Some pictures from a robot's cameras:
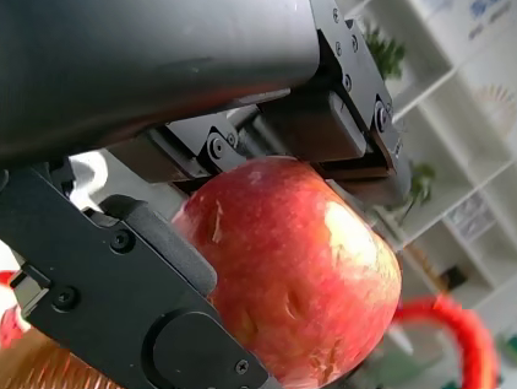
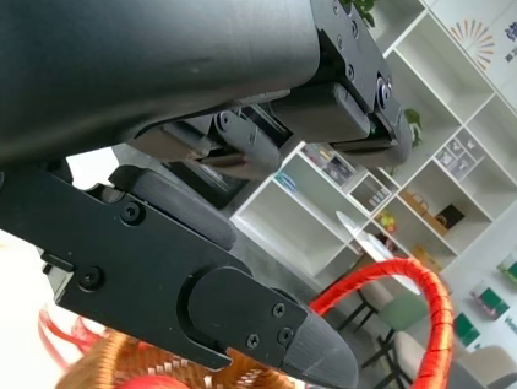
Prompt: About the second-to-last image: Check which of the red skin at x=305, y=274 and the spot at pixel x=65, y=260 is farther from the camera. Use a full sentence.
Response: From the camera's viewpoint, the farther of the red skin at x=305, y=274 and the spot at pixel x=65, y=260 is the red skin at x=305, y=274.

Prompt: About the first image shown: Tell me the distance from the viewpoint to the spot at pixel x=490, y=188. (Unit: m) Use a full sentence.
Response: The depth of the spot at pixel x=490, y=188 is 3.7 m.

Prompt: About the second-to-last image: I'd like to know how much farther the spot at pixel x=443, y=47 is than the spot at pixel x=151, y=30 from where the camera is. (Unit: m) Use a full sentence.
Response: The spot at pixel x=443, y=47 is farther from the camera than the spot at pixel x=151, y=30 by 3.2 m.

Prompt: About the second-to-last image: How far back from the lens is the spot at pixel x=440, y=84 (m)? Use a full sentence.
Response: The camera's distance to the spot at pixel x=440, y=84 comes out to 3.4 m.

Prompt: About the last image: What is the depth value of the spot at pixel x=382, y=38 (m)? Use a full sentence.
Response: The spot at pixel x=382, y=38 has a depth from the camera of 3.6 m.

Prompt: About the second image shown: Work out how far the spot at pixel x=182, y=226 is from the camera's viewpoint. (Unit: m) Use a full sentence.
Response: The spot at pixel x=182, y=226 sits 0.1 m from the camera.

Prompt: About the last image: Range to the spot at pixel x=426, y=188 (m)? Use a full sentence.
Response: The depth of the spot at pixel x=426, y=188 is 4.0 m.

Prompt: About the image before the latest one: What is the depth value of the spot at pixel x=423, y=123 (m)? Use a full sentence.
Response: Looking through the camera, the spot at pixel x=423, y=123 is about 3.6 m away.

